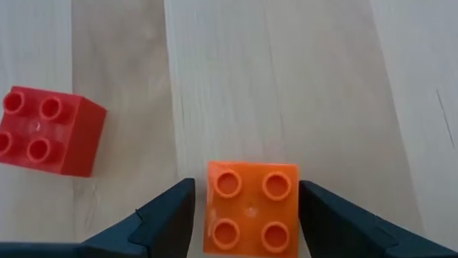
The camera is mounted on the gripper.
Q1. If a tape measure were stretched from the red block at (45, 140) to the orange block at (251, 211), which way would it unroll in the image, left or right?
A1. right

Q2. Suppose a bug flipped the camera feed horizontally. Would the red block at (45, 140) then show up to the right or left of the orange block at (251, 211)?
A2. right

